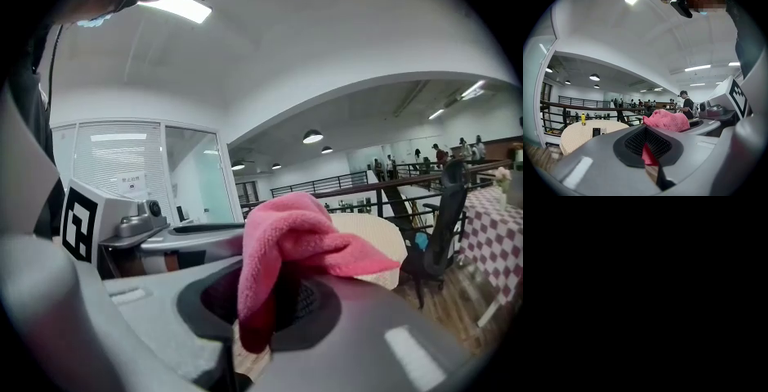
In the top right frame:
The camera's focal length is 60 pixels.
What depth would a depth sensor at the camera report for the keypad near (598, 131), in feet?
Answer:
The camera is 1.7 ft from the keypad near (598, 131).
Of pixel (599, 99) and pixel (688, 57), which sits deeper in the scene?
Answer:
The more distant is pixel (599, 99).
Does pixel (676, 93) fall at a range of less than 9 ft from the camera? Return a boolean.
Answer:
False
